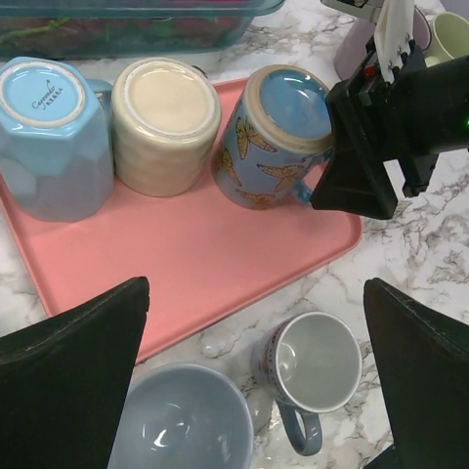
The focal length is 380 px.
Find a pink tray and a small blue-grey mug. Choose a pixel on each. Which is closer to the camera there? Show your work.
Pink tray: pixel (211, 256), depth ≈ 35.3 cm
Small blue-grey mug: pixel (278, 131), depth ≈ 28.4 cm
Compare the depths: 28.4 < 35.3
Closer to the camera: small blue-grey mug
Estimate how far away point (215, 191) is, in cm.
37.6
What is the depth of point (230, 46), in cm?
44.5
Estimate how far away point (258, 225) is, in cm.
38.1
